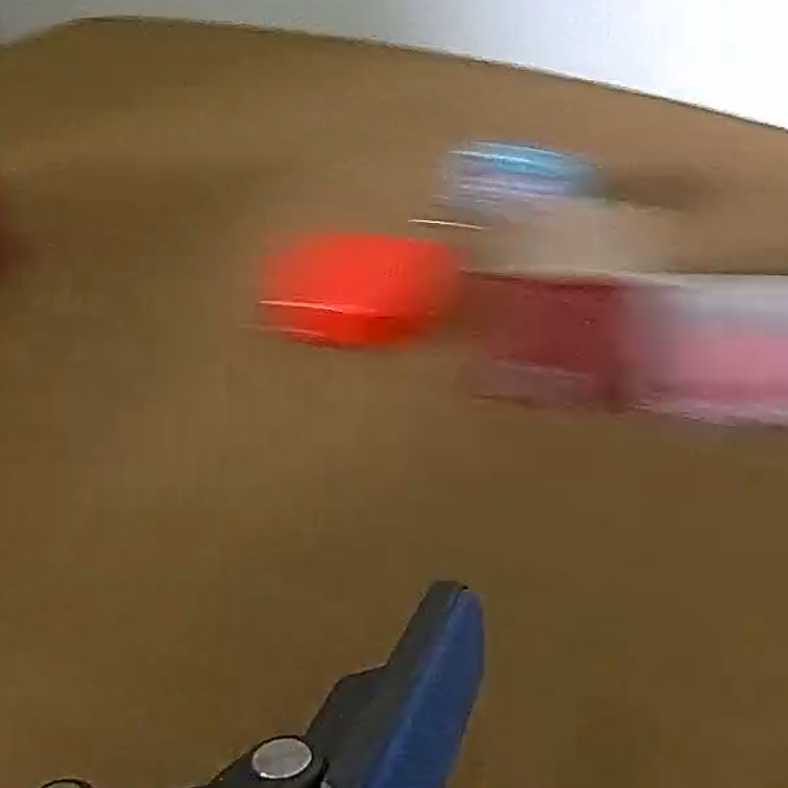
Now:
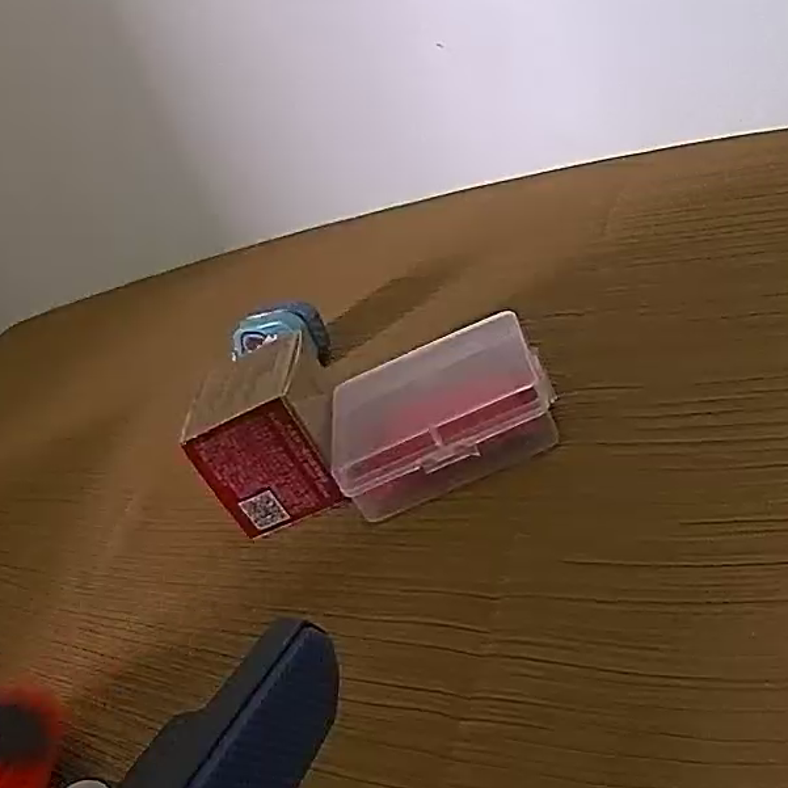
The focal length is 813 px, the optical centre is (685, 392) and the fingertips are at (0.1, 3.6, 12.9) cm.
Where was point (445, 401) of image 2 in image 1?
[782, 353]
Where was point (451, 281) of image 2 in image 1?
[708, 200]
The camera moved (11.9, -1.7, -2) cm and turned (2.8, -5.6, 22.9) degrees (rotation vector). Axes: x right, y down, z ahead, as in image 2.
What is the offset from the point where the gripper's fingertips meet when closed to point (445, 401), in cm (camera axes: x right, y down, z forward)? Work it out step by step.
In image 1: (782, 353)
Lens distortion: small
Corrected for the turn = (782, 353) rotated by (-2.8, 5.6, -22.9) degrees = (846, 341)
Shift in x = 846 - 445 = 401 px
Pixels from centre = 846 - 685 = 161 px
Depth = (focal length · move right - pixels from centre · move ahead) / shift = (813 · 11.9 - 161 · (-2)) / 401 = (9674.7 - (-322)) / 401 = 9996.7 / 401 = 24.9 cm
Right of the camera ≈ -7.6 cm
Down from the camera ≈ 0.3 cm
Offset = (right, down, depth) - fingertips = (-7.6, 0.3, 24.9) - (0.1, 3.6, 12.9) = (-7.7, -3.3, 12.0) cm
Is that point where the fingertips would close? no
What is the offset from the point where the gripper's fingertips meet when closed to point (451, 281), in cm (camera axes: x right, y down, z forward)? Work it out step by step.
In image 1: (708, 200)
Lens distortion: small
Corrected for the turn = (708, 200) rotated by (-2.8, 5.6, -22.9) degrees = (717, 231)
Shift in x = 717 - 451 = 266 px
Pixels from centre = 717 - 685 = 32 px
Depth = (focal length · move right - pixels from centre · move ahead) / shift = (813 · 11.9 - 32 · (-2)) / 266 = (9674.7 - (-64)) / 266 = 9738.7 / 266 = 36.6 cm
Right of the camera ≈ -10.9 cm
Down from the camera ≈ -5.2 cm
Offset = (right, down, depth) - fingertips = (-10.9, -5.2, 36.6) - (0.1, 3.6, 12.9) = (-11.0, -8.8, 23.7) cm
Is that point where the fingertips would close? no
